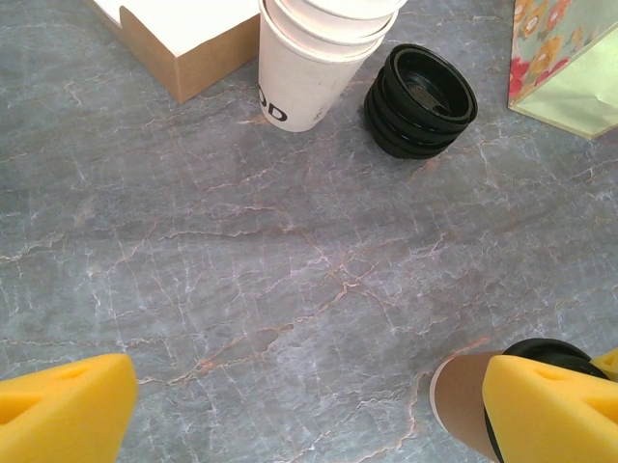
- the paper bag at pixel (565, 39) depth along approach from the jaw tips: 13.0 inches.
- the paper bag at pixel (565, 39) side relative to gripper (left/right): Right.
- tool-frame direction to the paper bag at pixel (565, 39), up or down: Up.
